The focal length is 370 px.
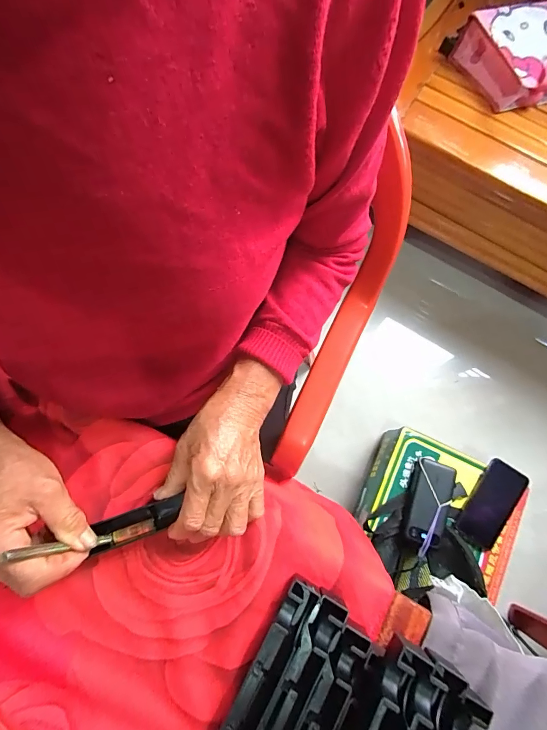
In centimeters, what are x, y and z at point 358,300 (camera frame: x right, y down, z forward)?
(9.4, -7.2, 41.6)

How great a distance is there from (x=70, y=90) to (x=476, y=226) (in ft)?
2.946

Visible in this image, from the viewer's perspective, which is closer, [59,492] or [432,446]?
[59,492]

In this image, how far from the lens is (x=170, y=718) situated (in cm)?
30.0

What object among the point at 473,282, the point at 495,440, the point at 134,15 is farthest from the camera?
the point at 473,282

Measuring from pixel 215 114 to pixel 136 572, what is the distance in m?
0.345

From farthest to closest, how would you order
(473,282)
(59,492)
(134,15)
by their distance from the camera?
(473,282)
(59,492)
(134,15)

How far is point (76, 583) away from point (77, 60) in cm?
36.9

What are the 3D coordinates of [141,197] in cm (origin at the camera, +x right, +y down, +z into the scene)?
(-6.2, -7.9, 17.8)

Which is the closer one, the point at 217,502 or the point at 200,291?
the point at 200,291

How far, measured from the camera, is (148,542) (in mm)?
336

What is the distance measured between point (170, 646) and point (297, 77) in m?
0.403

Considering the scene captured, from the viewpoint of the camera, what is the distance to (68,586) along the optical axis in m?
0.326

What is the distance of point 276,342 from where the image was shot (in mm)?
339

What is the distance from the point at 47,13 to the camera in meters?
0.120

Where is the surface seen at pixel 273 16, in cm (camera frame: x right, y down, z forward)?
(0.0, -14.3, 15.3)

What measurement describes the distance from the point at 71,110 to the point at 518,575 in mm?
1145

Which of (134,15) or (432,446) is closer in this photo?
(134,15)

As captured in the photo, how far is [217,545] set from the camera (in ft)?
1.099

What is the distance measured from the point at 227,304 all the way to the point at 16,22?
15.5 centimetres

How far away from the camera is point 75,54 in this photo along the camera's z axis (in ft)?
0.425

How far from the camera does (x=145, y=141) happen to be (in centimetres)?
16.0

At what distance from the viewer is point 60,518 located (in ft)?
0.893
